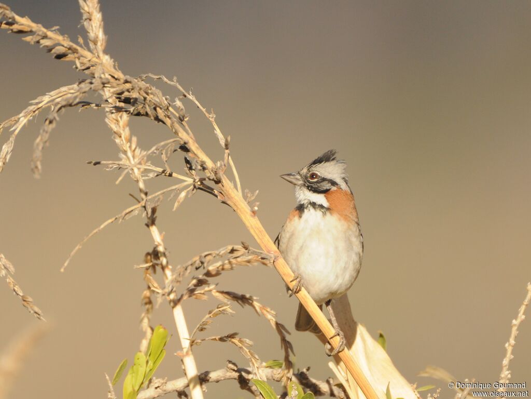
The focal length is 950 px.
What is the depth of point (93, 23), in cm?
51.6
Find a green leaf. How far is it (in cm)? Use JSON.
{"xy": [157, 342], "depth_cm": 51.1}
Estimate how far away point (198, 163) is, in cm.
50.2
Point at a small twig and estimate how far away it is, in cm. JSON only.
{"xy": [119, 218], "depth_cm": 50.0}
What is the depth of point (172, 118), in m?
0.50
